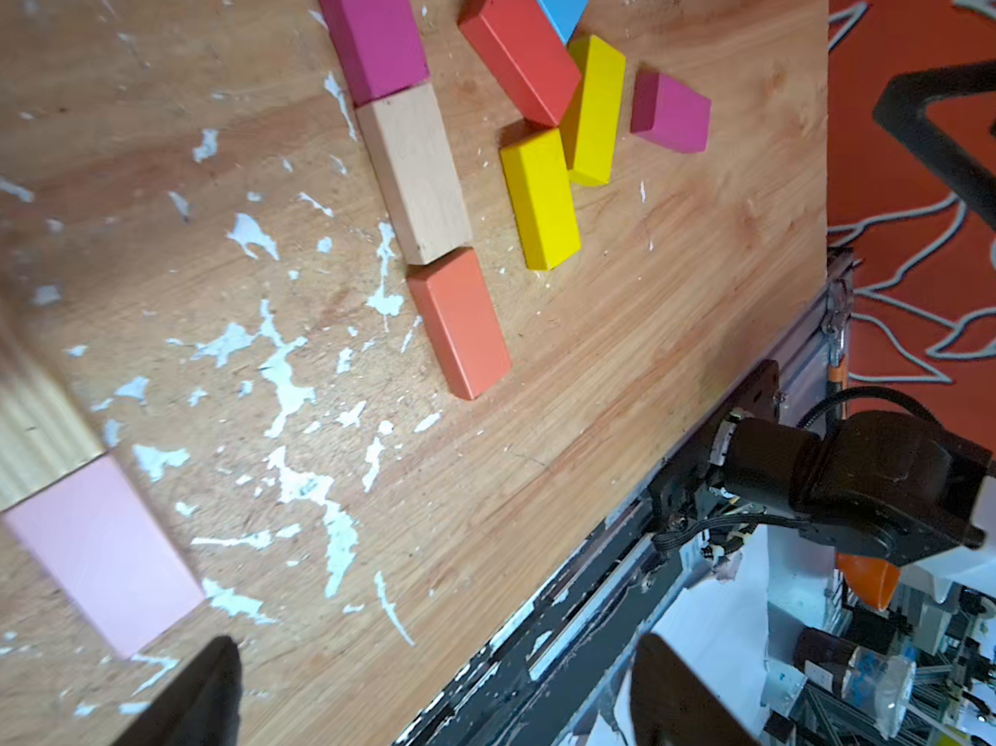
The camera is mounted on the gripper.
Operator: Which is closer: the pale pink block located at (88, 528), the red block located at (510, 33)? Answer in a sentence.
Robot: The pale pink block is the nearer one.
Operator: What's the physical length of the pale pink block located at (88, 528) (millimeters)? Roughly is fine. Tell me briefly.
Robot: Probably 58 mm.
